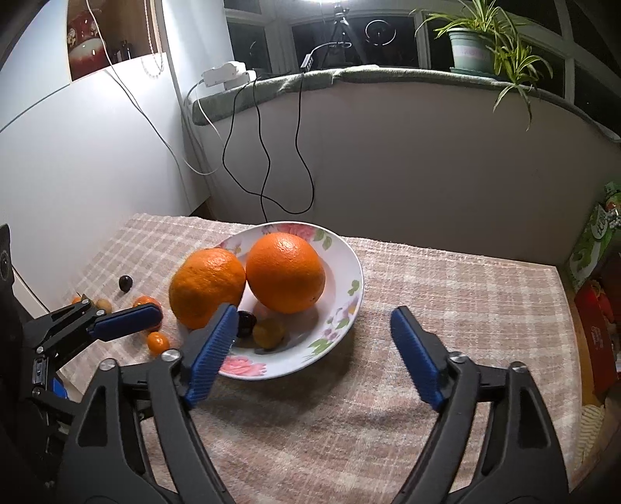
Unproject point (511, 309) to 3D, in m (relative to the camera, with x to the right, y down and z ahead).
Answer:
(0.198, 0.064, 0.169)

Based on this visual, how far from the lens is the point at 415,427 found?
0.121 meters

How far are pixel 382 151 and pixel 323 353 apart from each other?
441 millimetres

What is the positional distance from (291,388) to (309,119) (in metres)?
0.490

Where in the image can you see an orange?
(208,285)

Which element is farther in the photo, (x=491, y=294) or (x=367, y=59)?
(x=367, y=59)

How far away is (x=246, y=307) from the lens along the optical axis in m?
0.225

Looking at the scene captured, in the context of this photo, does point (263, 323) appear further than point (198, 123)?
No

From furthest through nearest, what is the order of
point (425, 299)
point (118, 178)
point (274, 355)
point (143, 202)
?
point (143, 202), point (118, 178), point (425, 299), point (274, 355)

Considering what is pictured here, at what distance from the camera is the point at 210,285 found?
15.8 centimetres

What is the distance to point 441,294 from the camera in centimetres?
20.4

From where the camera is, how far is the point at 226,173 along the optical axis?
640 mm

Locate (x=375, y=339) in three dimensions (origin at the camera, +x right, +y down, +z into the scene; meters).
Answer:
(0.053, 0.079, 0.185)

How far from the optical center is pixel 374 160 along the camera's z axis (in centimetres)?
48.5

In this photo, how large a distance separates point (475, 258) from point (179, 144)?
74.3cm

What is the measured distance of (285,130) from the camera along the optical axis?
0.495 meters

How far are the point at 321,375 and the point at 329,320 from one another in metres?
0.046

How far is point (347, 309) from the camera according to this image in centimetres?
17.9
